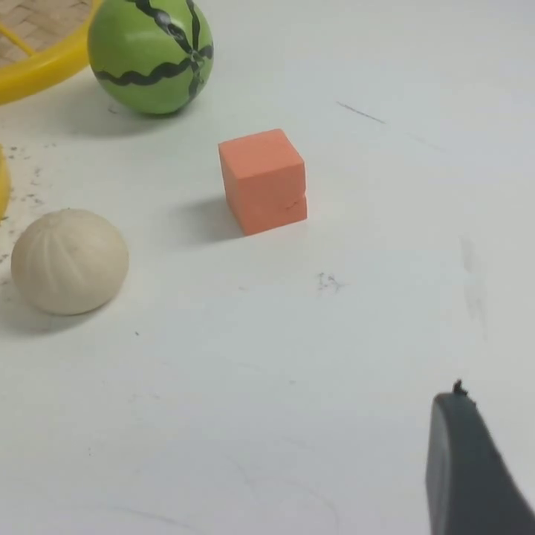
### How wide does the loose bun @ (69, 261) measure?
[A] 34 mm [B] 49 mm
B

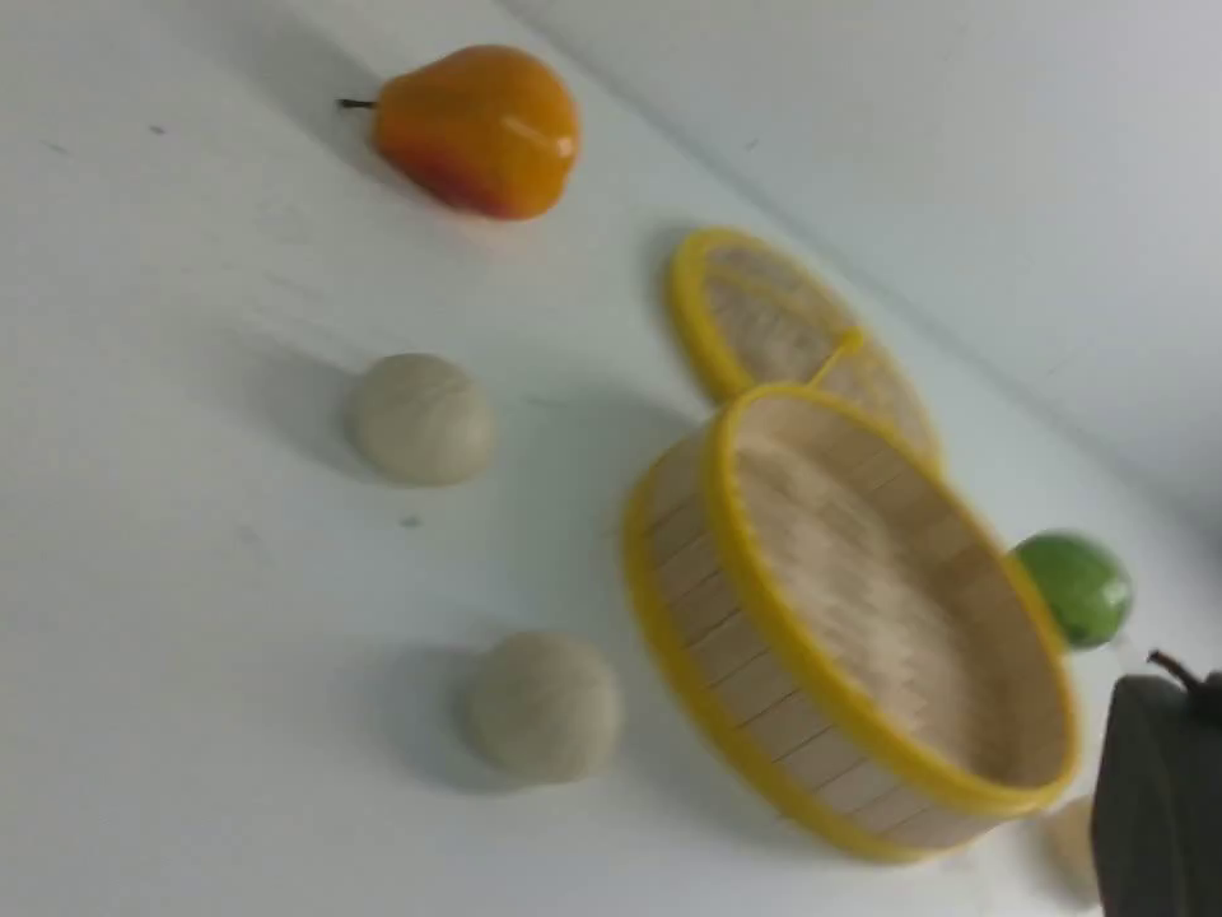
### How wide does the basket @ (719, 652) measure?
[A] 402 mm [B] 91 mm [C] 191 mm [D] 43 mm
C

